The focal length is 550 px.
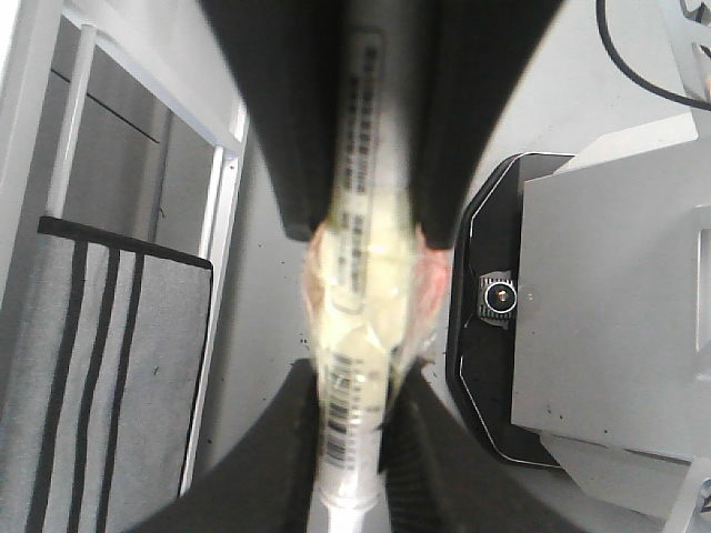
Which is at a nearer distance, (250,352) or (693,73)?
(693,73)

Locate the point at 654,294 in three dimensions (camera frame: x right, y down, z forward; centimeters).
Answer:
(29.1, 4.9, 53.8)

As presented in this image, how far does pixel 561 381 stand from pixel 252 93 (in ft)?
2.257

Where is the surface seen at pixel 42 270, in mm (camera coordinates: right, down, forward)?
(-198, 17, 350)

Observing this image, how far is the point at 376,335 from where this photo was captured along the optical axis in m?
0.083

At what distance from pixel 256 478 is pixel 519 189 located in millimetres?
891

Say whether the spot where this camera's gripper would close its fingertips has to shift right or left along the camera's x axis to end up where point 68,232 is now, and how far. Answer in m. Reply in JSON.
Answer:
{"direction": "left", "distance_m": 0.190}

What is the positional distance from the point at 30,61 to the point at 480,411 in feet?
2.629

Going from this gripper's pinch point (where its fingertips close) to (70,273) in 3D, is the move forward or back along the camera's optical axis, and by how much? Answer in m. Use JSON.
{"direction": "forward", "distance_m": 0.255}

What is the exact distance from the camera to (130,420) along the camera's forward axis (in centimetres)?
46.5

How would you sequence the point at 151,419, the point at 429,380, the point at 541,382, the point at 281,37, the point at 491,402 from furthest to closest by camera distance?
1. the point at 429,380
2. the point at 491,402
3. the point at 541,382
4. the point at 151,419
5. the point at 281,37

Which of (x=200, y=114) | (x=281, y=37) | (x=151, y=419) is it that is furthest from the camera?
(x=200, y=114)

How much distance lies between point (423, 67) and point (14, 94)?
0.267 m

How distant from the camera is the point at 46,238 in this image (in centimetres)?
35.0

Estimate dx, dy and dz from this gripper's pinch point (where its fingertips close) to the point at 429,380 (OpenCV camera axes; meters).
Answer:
(0.135, 0.217, 0.891)

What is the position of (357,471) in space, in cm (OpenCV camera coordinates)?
(0.0, 3.8, 9.2)

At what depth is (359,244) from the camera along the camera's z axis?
0.079 metres

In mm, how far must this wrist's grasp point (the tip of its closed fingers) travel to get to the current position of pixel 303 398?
25

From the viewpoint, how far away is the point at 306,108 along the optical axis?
2.63 inches

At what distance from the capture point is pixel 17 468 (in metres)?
0.342

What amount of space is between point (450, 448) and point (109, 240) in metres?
0.384

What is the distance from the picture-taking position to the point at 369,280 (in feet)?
0.262

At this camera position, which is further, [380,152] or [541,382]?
[541,382]

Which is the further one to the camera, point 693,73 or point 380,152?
point 693,73

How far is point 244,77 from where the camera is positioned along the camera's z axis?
6.5 cm

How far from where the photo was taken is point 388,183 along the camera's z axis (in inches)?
2.97

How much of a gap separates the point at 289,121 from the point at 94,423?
1.377ft
